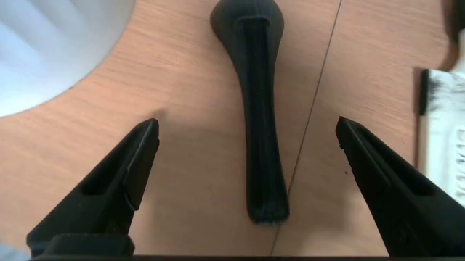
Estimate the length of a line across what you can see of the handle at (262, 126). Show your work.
Real size ≈ 12.4 cm
Endpoints: (255, 18), (269, 222)
Size in the image = √((269 - 255)² + (222 - 18)²) = 204 px
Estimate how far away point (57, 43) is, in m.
0.125
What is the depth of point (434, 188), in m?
0.078
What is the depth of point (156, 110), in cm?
15.2
